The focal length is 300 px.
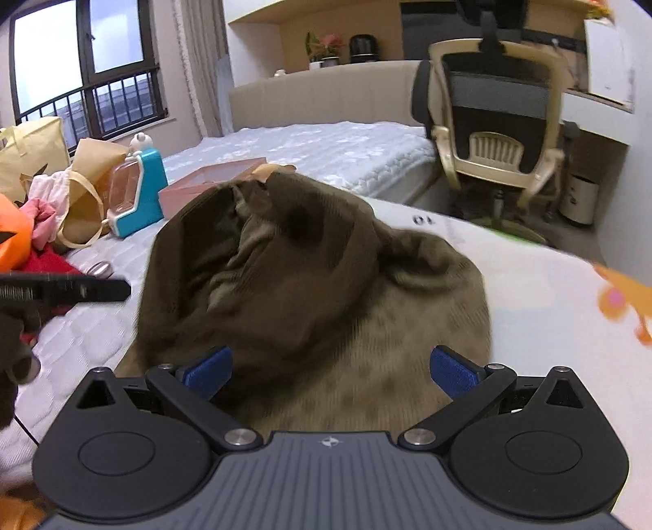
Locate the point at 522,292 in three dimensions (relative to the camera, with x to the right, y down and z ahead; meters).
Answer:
(0.202, 0.016, 0.277)

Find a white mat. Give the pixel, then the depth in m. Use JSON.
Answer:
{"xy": [538, 294], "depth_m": 0.269}

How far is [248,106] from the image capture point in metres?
1.744

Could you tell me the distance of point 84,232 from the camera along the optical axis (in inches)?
22.59

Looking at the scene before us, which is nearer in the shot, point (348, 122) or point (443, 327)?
point (443, 327)

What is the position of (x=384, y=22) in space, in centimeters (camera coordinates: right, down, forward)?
(33.0, -159.5, 138.4)

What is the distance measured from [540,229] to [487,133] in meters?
0.737

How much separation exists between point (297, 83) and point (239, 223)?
1.502 m

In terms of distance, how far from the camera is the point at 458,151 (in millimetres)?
977

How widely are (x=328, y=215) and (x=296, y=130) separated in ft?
4.314

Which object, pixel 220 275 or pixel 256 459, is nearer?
pixel 256 459

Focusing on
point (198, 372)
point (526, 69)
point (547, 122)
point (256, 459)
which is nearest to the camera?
point (256, 459)

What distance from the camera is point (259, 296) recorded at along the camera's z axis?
278 millimetres

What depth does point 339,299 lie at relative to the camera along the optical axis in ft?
0.851

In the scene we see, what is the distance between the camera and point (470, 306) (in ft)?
0.778

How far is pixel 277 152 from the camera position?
39.55 inches

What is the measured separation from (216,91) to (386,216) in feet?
8.589

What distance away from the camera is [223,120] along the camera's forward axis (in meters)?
2.290
